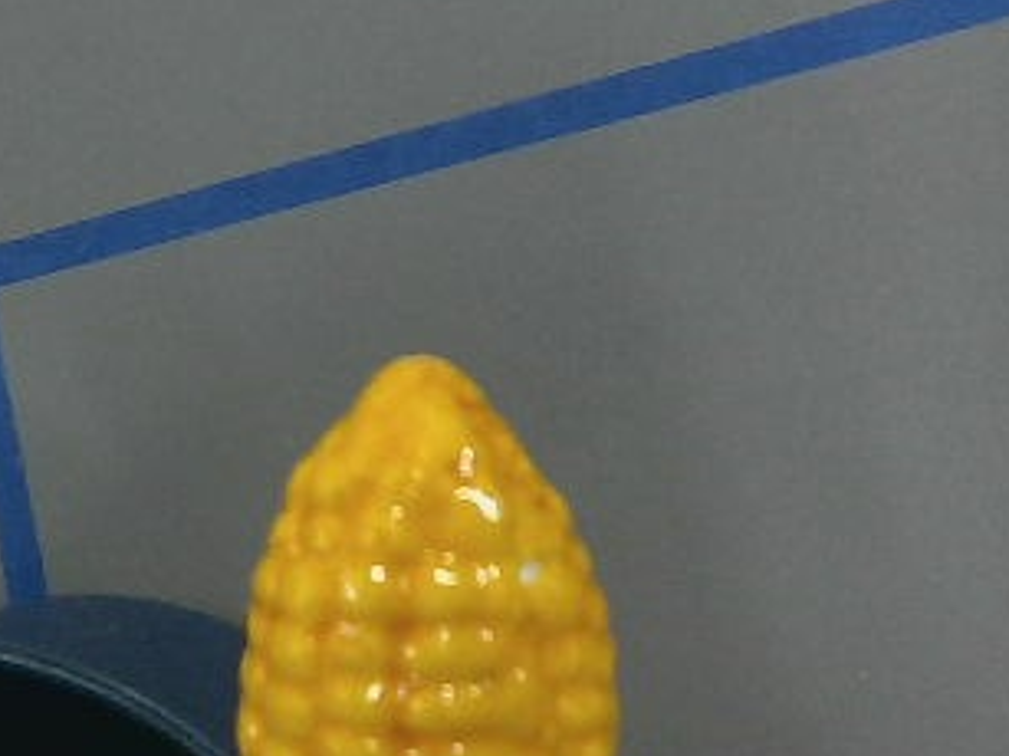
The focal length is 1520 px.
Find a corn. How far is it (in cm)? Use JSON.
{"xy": [428, 665], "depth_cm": 13.8}
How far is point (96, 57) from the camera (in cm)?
35.5
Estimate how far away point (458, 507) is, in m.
0.143
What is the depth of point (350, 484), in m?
0.147
